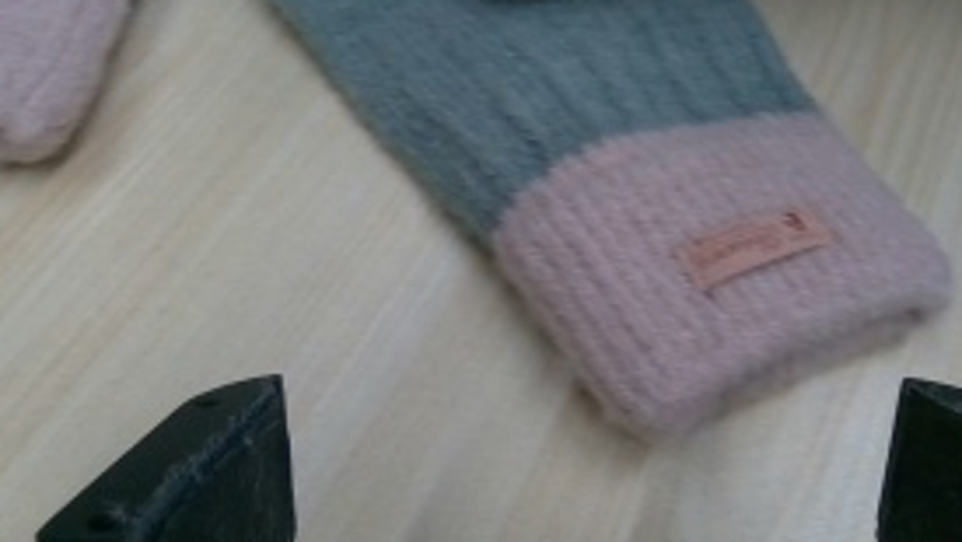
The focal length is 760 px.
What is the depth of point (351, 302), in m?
0.153
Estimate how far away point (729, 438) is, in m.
0.146
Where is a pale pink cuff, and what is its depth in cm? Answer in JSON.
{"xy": [718, 257], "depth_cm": 14.5}
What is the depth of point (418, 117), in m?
0.169
